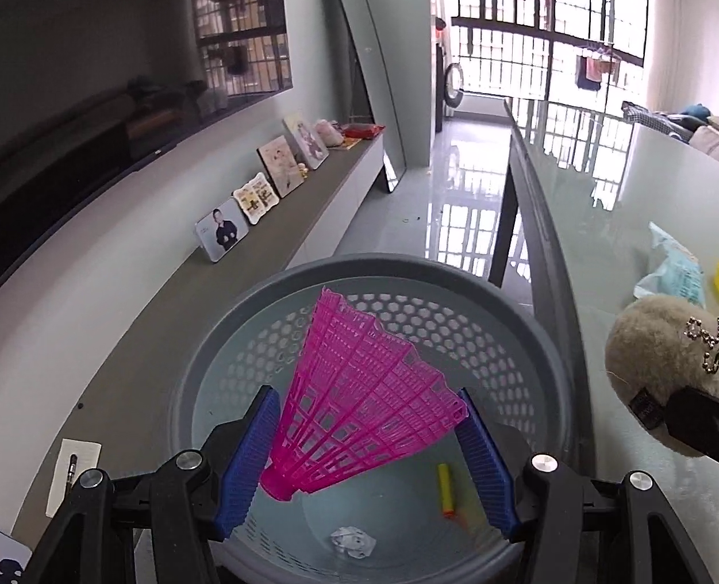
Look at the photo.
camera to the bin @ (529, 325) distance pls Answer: 9.0 inches.
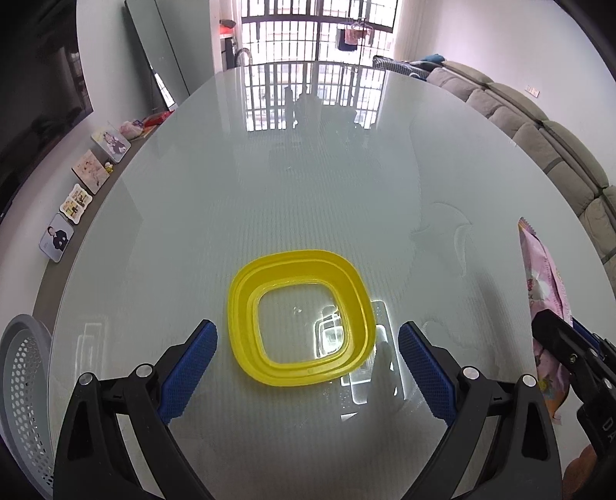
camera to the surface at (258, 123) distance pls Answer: 10.8 inches.
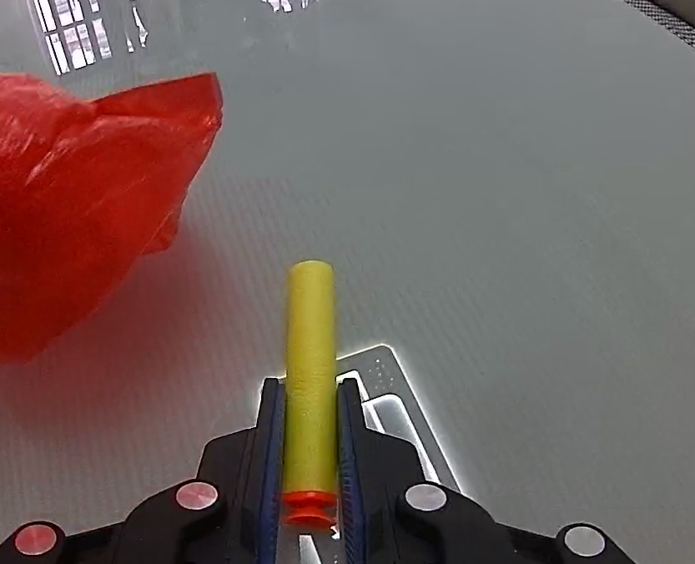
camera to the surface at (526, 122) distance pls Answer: 8.5 inches.
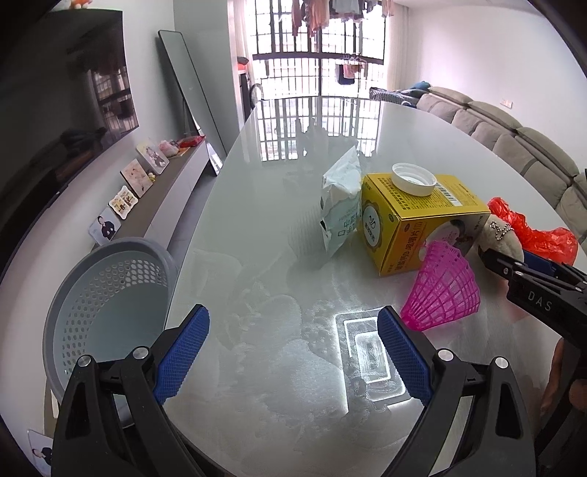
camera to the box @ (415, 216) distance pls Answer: 5.7 inches.
